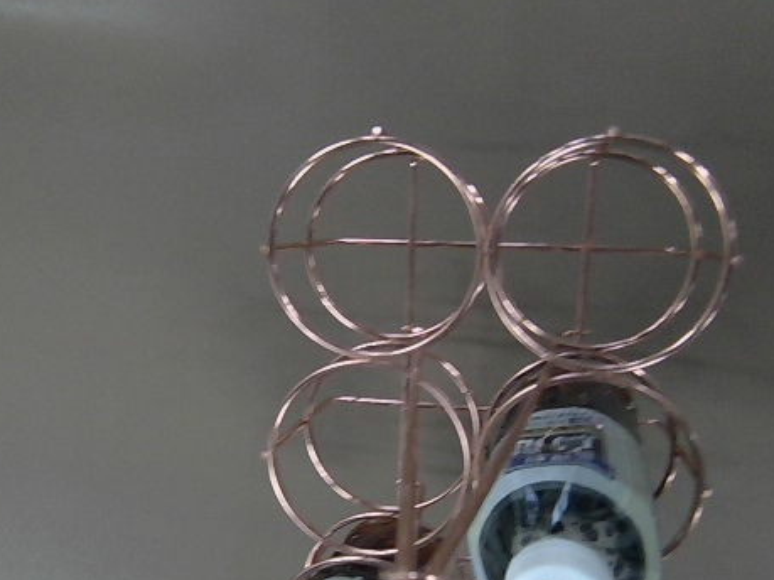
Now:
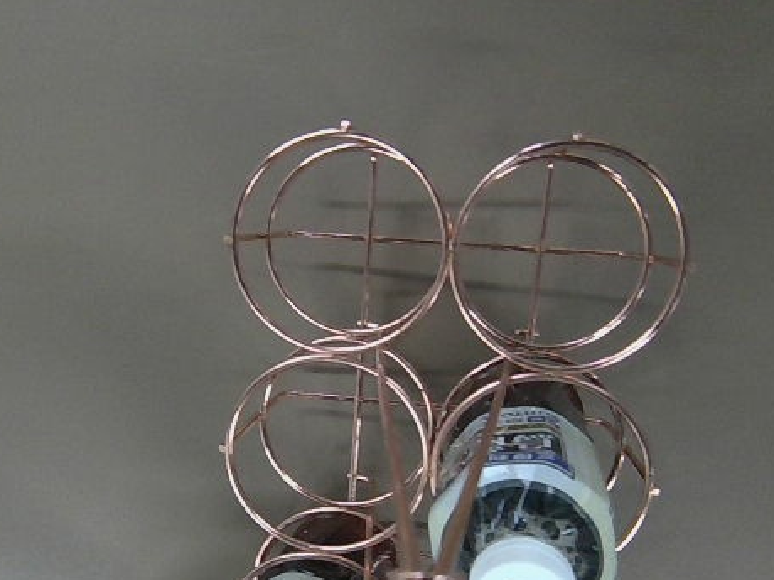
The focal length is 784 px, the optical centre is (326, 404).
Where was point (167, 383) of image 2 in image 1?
[56, 532]
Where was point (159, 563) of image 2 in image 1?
out of view
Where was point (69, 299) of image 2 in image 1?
out of view
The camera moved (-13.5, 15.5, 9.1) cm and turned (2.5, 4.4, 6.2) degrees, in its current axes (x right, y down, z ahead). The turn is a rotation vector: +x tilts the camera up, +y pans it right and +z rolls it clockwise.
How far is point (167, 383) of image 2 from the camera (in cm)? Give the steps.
Same point in image 1: (56, 532)
Lens distortion: small
Corrected for the turn = (56, 532) rotated by (-2.5, -4.4, -6.2) degrees = (2, 605)
Shift in y = 605 - 383 = 222 px
Pixels from centre = 605 - 404 = 201 px
Depth = (focal length · move down - pixels from centre · move ahead) / shift = (784 · 15.5 - 201 · 9.1) / 222 = (12152 - 1829.1) / 222 = 10322.9 / 222 = 46.5 cm
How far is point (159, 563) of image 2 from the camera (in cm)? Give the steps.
Same point in image 1: out of view, so can't triangulate
Estimated depth ≈ 48.7 cm
